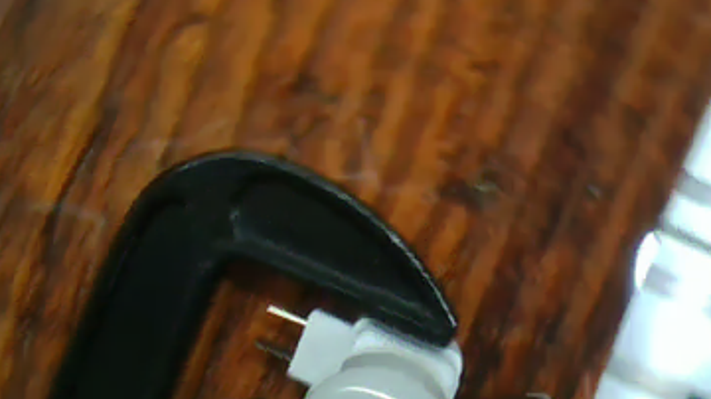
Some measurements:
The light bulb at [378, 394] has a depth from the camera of 24.3 centimetres.
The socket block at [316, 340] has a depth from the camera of 35.3 centimetres.
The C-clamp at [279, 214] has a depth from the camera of 35.2 centimetres.
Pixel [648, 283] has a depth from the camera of 35.3 centimetres.
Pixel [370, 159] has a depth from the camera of 36.0 centimetres.
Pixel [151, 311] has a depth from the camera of 36.2 centimetres.
